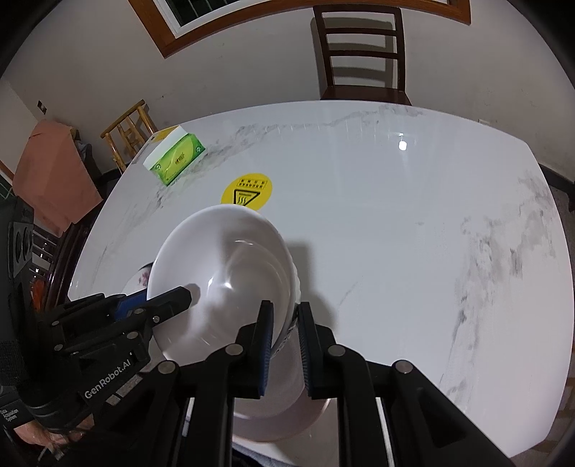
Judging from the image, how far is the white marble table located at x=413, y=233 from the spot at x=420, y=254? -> About 3.2 cm
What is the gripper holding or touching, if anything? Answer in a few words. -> A white bowl or cup
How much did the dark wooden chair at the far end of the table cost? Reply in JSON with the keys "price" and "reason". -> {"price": null, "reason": "The photo doesn't show what the chair cost."}
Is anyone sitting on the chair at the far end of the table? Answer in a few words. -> No, it's empty
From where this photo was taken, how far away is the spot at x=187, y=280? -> About 16.2 cm
